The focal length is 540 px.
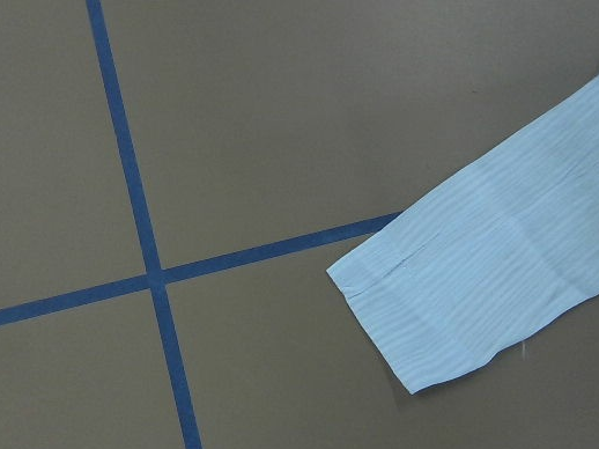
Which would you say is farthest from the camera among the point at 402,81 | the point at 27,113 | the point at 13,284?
the point at 402,81

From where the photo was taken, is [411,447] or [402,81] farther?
[402,81]

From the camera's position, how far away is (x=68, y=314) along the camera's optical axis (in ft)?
1.12

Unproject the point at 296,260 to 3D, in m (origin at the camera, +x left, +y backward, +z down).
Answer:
(0.002, -0.366, 0.025)

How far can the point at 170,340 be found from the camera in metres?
0.35

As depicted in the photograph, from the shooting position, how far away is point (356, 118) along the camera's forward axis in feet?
1.29

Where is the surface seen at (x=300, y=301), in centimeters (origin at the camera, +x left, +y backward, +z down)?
(0.0, -36.1, 5.2)

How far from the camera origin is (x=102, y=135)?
36.9cm

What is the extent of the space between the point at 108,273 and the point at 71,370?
65 millimetres

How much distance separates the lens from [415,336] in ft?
1.18

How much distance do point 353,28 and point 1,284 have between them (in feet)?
0.99

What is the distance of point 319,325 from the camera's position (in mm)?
359

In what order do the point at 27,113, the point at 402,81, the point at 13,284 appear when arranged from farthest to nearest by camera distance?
the point at 402,81 > the point at 27,113 > the point at 13,284

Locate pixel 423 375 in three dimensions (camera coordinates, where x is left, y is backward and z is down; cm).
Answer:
(-8.2, -35.2, 9.9)

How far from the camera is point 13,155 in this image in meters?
0.36

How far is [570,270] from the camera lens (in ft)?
1.25

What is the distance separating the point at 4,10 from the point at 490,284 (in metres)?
0.39

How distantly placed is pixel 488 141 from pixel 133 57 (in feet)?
0.86

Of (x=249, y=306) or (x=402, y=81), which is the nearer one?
(x=249, y=306)

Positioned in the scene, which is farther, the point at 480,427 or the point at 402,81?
the point at 402,81

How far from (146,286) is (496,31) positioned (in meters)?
0.32

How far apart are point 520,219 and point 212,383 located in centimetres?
24.2

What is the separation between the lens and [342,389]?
35.1cm
